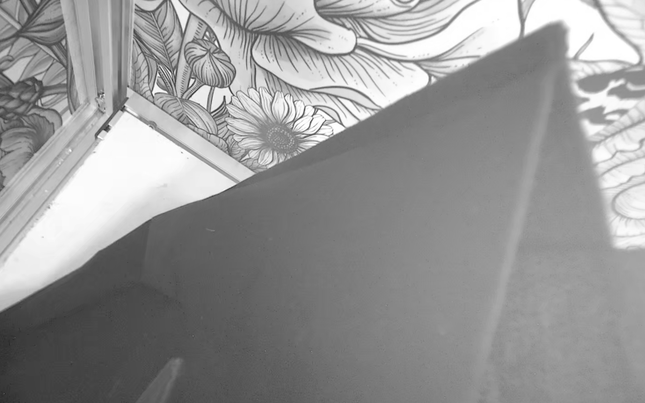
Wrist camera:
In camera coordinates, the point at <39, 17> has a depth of 8 inches.
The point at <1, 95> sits 8 inches from the camera.
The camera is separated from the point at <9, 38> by 7 inches.
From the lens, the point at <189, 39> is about 11 inches away.
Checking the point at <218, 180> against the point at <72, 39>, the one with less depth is the point at <72, 39>.
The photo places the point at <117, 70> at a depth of 11 inches.
